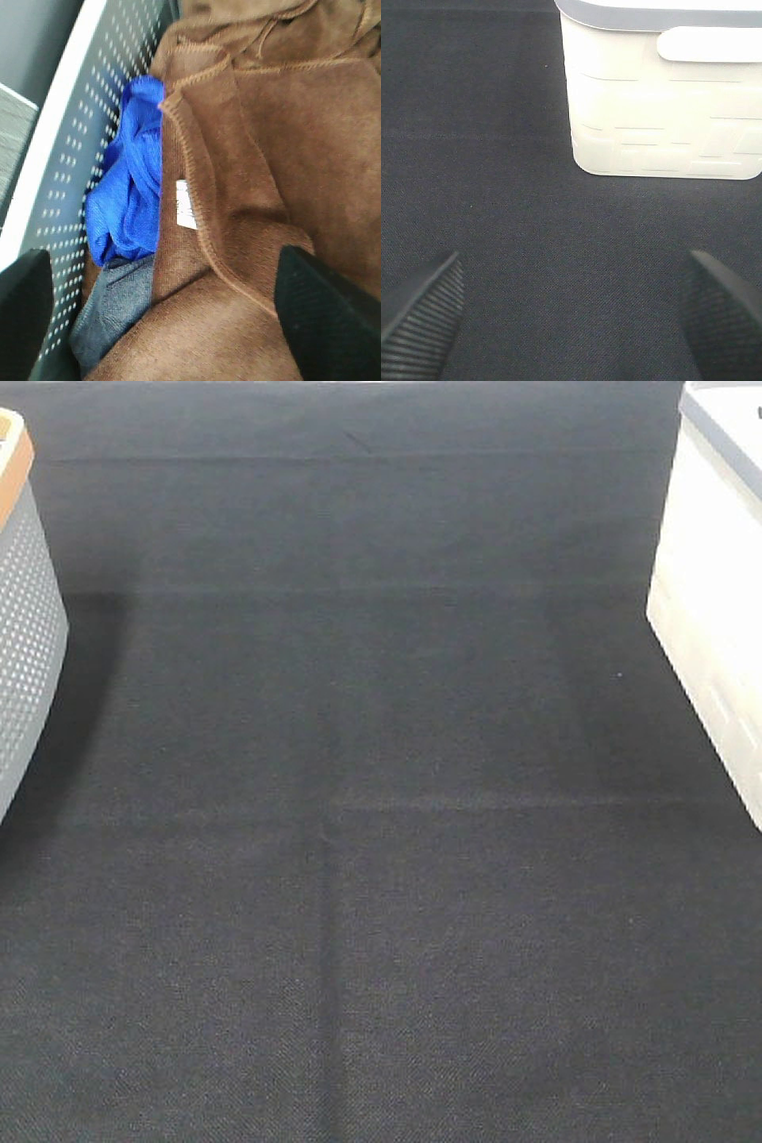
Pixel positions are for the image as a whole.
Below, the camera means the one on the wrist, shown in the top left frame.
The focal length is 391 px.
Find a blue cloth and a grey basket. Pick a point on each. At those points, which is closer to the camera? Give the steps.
Blue cloth: pixel (132, 182), depth ≈ 27.5 cm
Grey basket: pixel (81, 159), depth ≈ 23.8 cm
Compare the depths: 23.8 < 27.5
Closer to the camera: grey basket
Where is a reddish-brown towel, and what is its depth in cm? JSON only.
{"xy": [291, 159], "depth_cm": 25.8}
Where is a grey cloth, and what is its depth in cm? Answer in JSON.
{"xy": [113, 297], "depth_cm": 25.6}
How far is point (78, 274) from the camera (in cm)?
29.2
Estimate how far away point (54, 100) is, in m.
0.196
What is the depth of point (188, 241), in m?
0.238
